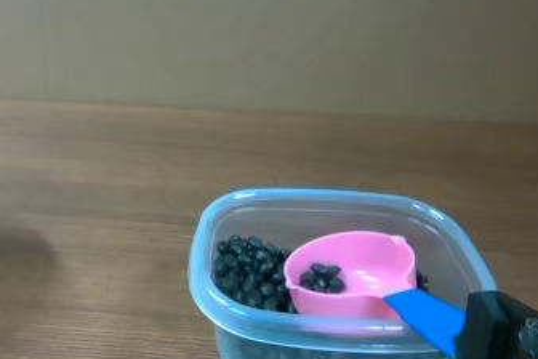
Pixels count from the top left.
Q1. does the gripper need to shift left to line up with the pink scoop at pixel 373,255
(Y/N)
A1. N

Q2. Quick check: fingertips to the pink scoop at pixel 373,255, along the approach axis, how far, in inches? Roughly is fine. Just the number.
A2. 7

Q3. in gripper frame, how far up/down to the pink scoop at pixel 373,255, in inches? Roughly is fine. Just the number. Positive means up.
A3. -5

